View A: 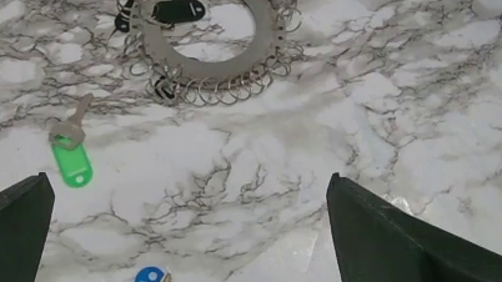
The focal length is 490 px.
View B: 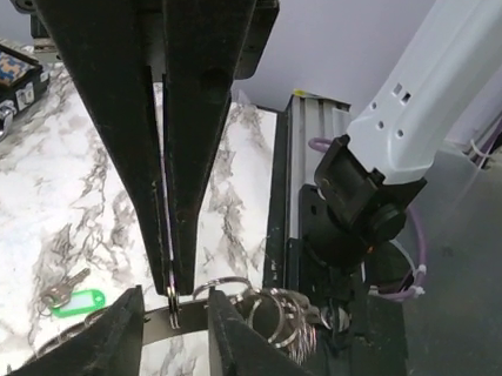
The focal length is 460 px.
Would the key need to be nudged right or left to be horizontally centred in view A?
right
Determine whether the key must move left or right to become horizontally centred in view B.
right
